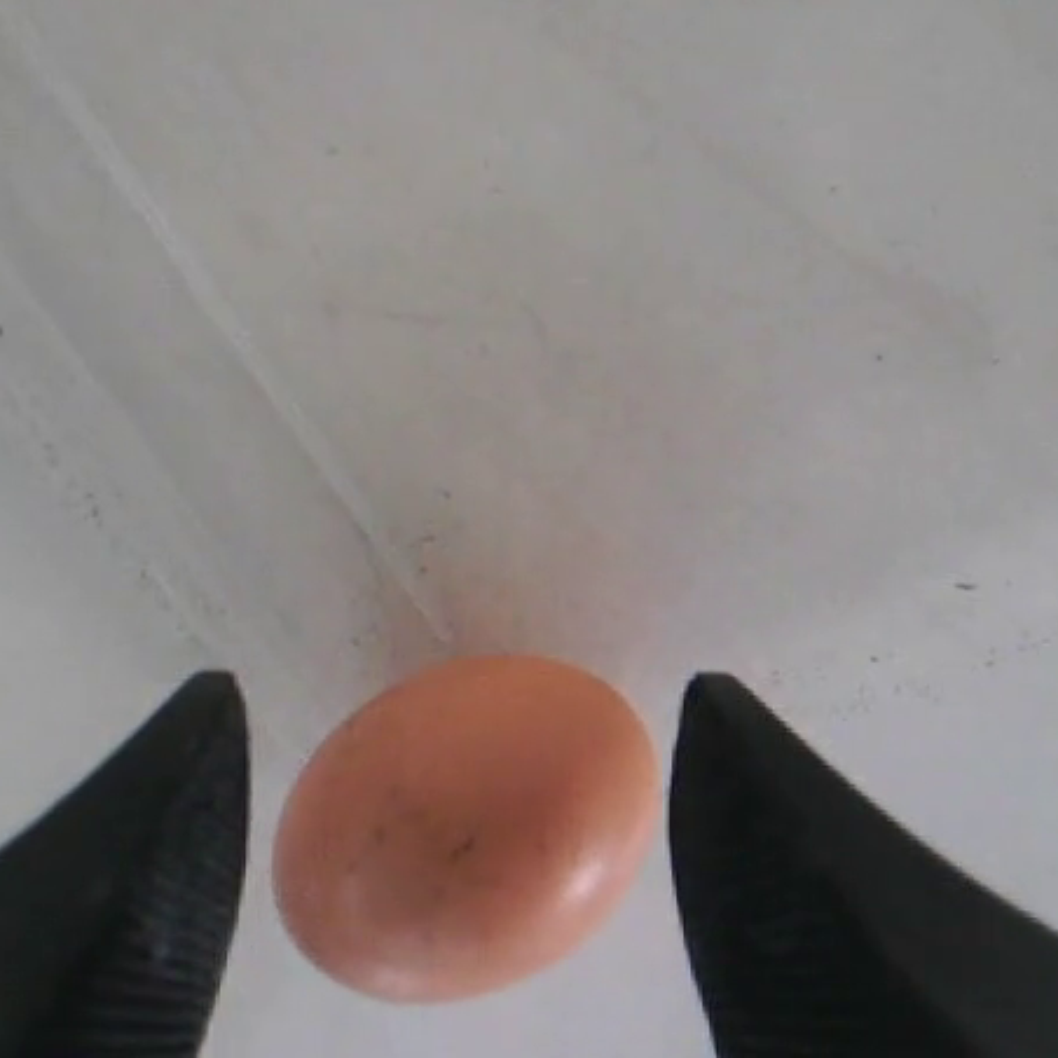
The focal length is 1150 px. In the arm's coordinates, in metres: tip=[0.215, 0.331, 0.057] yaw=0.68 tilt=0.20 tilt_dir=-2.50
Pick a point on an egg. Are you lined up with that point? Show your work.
Egg: pixel (469, 825)
Where the gripper would land: (535, 550)
Offset right in the picture ≈ -0.002 m
Offset up in the picture ≈ -0.019 m
Picture right, in the arm's axes = (cos(yaw), sin(yaw)) = (cos(0.68), sin(0.68)) = (0.778, 0.629)
Picture up, in the arm's axes = (-sin(yaw), cos(yaw)) = (-0.629, 0.778)
Move = offset right · picture right + offset up · picture up = -0.002 · (0.778, 0.629) + (-0.019) · (-0.629, 0.778) = (0.010, -0.016) m
New position = tip + move = (0.215, 0.331) + (0.010, -0.016) = (0.225, 0.315) m
Distance to move = √(0.010² + (-0.016)²) = 0.019 m
Lined up (within 0.02 m)? 0.019 < 0.02, so yes
